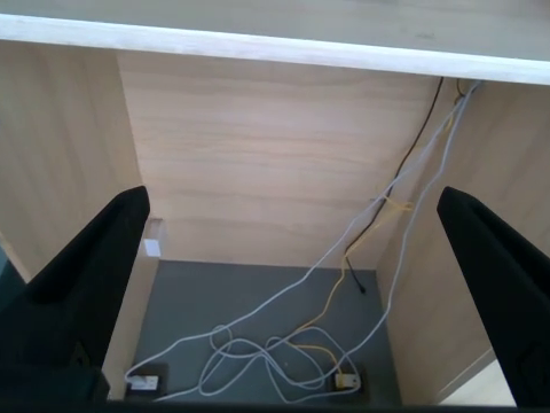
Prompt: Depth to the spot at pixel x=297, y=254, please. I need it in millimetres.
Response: 1246

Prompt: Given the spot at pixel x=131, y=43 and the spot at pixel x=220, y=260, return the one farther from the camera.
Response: spot at pixel x=220, y=260

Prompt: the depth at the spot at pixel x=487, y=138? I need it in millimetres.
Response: 765

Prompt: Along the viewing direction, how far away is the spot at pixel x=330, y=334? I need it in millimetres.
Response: 1145

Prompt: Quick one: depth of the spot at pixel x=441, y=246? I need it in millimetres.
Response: 910

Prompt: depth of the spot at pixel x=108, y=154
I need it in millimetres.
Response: 765

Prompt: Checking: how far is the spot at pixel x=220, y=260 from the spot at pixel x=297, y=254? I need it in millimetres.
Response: 248

